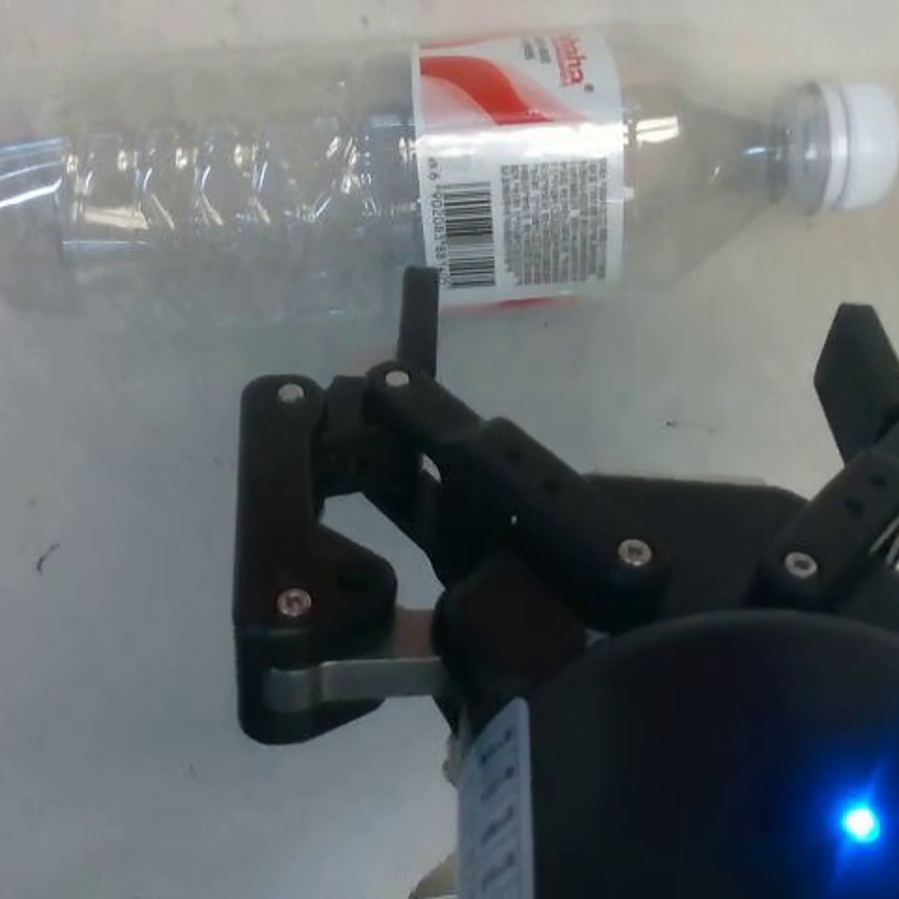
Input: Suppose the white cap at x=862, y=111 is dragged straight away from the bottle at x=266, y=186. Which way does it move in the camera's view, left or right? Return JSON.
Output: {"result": "right"}
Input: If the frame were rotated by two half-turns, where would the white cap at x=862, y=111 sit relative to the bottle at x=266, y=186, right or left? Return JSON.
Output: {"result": "right"}
